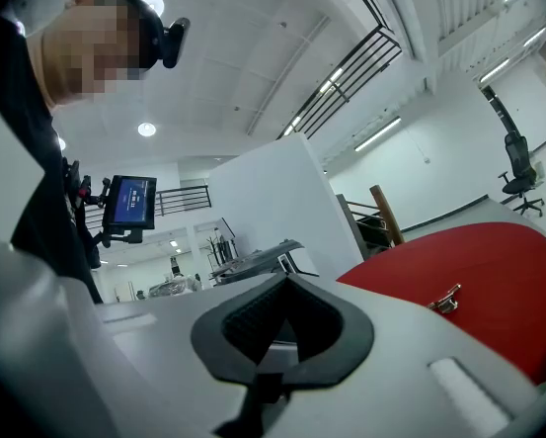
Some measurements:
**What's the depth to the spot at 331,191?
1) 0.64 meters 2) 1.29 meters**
2) 1.29 meters

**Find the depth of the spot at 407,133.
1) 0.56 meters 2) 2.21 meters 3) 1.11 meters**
2) 2.21 meters

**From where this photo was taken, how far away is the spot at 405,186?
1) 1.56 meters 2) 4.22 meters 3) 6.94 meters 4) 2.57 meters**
4) 2.57 meters

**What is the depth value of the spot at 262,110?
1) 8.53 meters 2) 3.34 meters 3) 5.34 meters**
3) 5.34 meters

